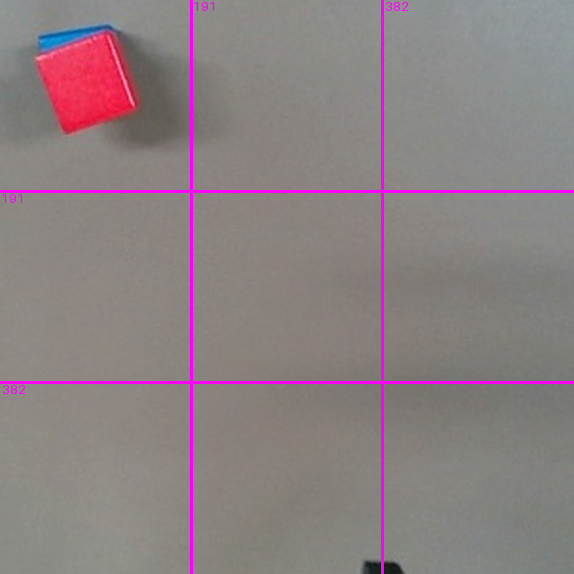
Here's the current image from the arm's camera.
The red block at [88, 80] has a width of 5.2 centimetres.
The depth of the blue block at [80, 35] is 47.7 centimetres.
